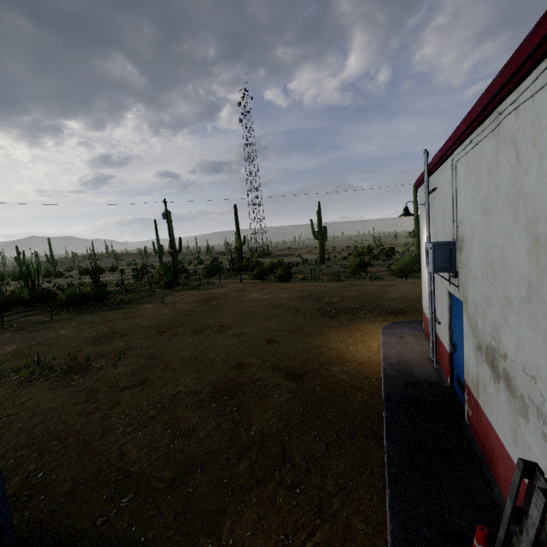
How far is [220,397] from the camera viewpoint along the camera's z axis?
6.54 metres

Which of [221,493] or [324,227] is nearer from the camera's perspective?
[221,493]

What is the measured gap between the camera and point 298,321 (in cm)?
1184

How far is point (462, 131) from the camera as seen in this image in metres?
4.04

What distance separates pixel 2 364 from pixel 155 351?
5.63 meters

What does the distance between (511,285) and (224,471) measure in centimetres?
477

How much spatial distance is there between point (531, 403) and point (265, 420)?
425cm

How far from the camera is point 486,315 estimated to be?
373cm

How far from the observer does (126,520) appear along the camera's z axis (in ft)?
12.1

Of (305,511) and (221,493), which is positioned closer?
(305,511)

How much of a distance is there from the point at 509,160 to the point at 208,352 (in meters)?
8.94

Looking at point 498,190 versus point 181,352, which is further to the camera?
point 181,352

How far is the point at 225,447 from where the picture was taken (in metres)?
4.88

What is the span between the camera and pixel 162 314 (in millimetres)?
16031

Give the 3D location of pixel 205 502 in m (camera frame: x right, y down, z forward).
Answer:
(-0.96, 3.25, 3.88)

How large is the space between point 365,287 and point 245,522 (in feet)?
54.6

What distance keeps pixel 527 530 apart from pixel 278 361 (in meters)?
6.14

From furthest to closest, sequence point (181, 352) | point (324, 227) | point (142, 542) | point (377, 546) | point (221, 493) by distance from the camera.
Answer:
point (324, 227), point (181, 352), point (221, 493), point (142, 542), point (377, 546)

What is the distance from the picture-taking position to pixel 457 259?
4949mm

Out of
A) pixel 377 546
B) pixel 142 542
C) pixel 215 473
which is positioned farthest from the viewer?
pixel 215 473

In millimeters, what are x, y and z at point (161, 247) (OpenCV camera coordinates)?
(-19725, -4575, 48000)

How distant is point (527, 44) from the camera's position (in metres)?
2.29

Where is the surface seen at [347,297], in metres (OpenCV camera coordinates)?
(4.21, 1.34, 15.59)
